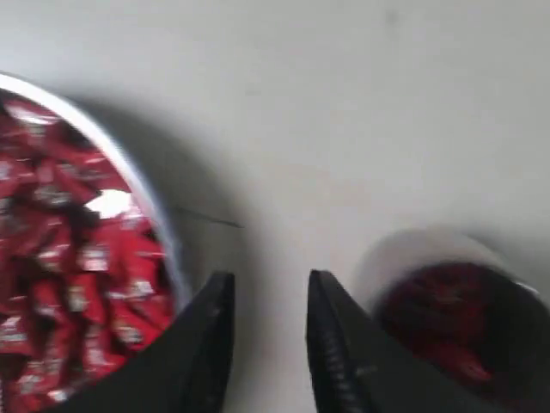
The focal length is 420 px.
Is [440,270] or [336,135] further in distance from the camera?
[336,135]

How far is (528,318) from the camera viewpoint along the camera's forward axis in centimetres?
15.5

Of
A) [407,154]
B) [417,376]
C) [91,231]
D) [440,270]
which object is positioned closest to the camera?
[417,376]

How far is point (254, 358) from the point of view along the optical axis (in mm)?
237

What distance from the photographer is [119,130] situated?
243 mm

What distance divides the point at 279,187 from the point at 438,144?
0.274 feet

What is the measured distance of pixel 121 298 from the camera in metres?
0.223

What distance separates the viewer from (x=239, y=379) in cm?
23.9

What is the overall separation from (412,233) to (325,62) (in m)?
0.099

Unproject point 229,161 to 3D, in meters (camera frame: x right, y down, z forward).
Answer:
(-0.024, -0.015, 0.233)

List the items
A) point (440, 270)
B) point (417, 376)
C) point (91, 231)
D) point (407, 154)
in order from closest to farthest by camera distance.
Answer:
point (417, 376), point (440, 270), point (407, 154), point (91, 231)

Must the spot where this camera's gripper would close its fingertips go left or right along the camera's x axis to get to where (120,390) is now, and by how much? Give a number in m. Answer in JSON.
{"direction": "left", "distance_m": 0.022}

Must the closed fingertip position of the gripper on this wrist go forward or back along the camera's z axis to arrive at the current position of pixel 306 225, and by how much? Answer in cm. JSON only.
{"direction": "forward", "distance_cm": 10.7}

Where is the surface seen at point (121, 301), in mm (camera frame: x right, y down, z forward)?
(-79, 59, 223)

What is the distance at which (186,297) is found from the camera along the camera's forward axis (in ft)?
0.670

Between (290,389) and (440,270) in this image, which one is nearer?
(440,270)

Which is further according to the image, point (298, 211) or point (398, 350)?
point (298, 211)

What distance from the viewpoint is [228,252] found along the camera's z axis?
0.236m

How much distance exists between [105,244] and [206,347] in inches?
6.70

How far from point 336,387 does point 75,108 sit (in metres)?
0.182

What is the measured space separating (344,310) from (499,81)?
167 millimetres

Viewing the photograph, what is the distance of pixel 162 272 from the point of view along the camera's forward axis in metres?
0.210

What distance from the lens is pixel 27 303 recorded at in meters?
0.238

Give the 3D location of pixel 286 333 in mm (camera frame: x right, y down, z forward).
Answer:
(7, 79, 233)

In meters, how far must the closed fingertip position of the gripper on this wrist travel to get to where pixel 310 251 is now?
0.110

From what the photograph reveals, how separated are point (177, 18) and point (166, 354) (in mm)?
201

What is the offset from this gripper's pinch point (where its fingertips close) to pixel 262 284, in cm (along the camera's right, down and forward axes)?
(-0.5, 2.1, 11.4)
